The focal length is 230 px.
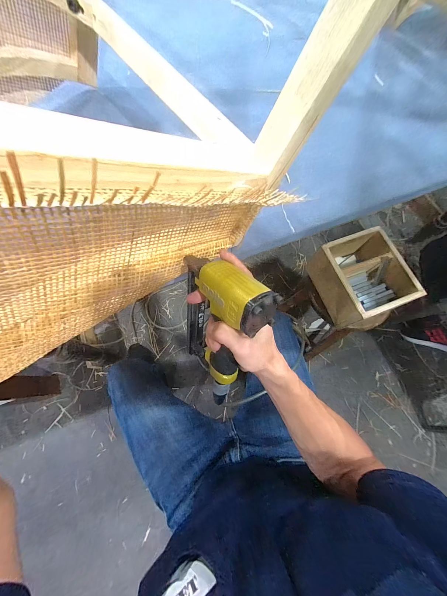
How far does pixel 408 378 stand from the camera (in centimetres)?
105.6

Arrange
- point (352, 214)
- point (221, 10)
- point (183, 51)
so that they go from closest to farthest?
point (352, 214)
point (183, 51)
point (221, 10)

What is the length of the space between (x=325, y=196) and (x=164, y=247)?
1.099ft

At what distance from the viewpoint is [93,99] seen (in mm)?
506

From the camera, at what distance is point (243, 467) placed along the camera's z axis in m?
0.47

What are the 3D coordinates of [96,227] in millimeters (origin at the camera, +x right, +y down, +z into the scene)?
(-113, -63, 202)

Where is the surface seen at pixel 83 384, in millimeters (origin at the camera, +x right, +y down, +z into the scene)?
(-632, 388, 1023)

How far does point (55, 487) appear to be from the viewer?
36.23 inches

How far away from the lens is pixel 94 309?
28.0 centimetres

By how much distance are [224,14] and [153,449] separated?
1.18 meters

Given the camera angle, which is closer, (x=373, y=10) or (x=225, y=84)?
(x=373, y=10)

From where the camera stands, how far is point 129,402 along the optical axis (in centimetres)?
52.4

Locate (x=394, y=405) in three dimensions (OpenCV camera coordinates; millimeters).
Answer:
(780, 489, 1037)

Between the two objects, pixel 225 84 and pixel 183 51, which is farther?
pixel 183 51

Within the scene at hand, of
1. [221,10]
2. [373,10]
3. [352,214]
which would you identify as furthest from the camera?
[221,10]

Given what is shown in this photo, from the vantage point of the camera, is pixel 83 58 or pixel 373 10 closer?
pixel 373 10

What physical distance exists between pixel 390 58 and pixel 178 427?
108.6cm

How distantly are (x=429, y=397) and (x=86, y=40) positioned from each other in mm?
1660

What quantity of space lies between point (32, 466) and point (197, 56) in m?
1.54

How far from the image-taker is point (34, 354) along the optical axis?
28.0cm

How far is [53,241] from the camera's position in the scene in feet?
0.62

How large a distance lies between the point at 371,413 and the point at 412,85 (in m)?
1.16

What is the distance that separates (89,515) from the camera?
88.4 cm
